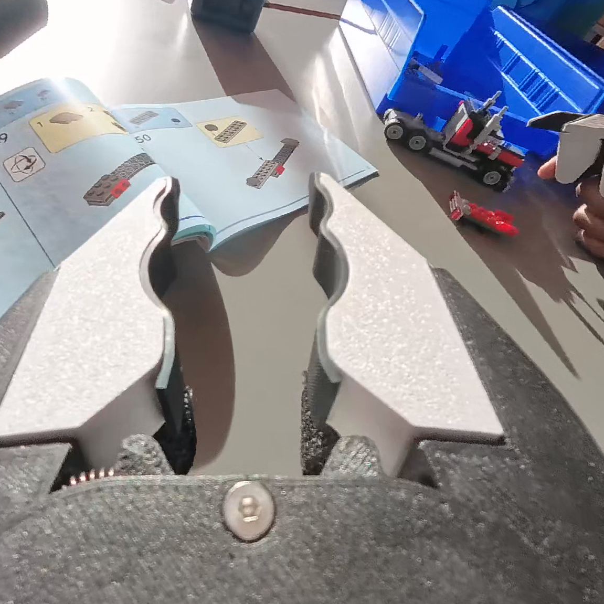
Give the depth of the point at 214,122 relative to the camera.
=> 29.9 centimeters
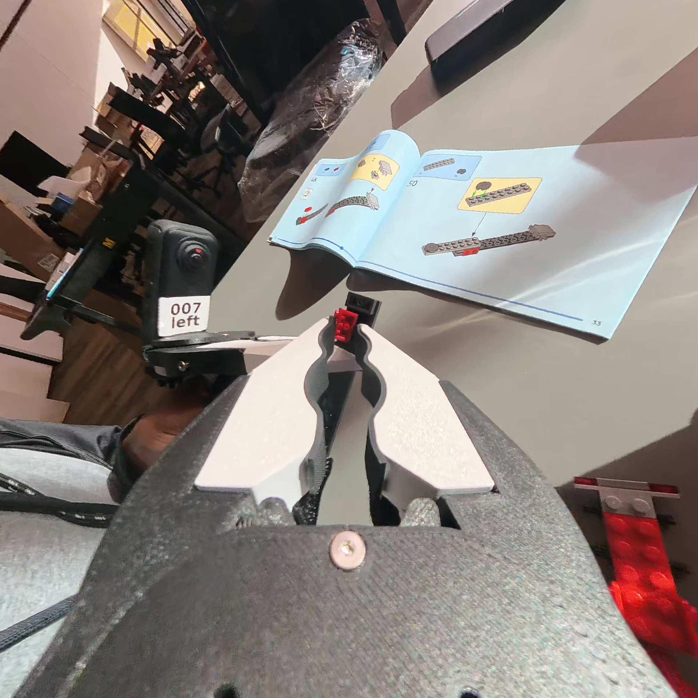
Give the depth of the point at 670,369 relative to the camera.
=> 13.4 centimeters
